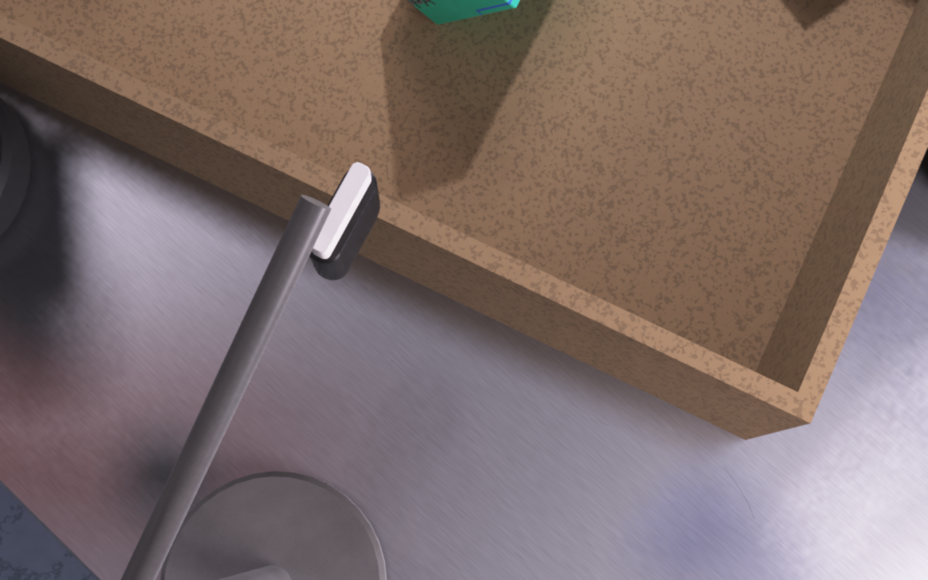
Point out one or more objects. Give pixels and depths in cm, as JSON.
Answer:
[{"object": "plug", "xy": [346, 222], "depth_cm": 31.6}]

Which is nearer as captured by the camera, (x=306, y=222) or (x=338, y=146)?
(x=306, y=222)

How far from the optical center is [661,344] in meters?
0.513

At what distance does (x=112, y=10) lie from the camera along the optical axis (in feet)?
2.211

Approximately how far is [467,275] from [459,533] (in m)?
0.157

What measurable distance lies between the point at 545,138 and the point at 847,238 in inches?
7.48

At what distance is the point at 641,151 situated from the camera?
655mm

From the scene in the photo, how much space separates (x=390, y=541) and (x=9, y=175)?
0.996ft

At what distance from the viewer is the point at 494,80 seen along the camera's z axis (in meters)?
0.664

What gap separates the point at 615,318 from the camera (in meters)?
0.516

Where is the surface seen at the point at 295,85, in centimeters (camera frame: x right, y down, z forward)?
(-10.3, -12.5, 66.4)

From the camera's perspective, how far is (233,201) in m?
0.652

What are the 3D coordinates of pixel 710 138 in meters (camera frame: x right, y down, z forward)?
(0.149, -0.092, 0.657)

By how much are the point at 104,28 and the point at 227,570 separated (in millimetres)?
339

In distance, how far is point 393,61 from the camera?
667 mm

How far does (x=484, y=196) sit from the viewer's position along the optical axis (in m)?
0.650

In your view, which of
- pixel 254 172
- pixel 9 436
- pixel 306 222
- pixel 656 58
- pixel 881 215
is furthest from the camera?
pixel 656 58
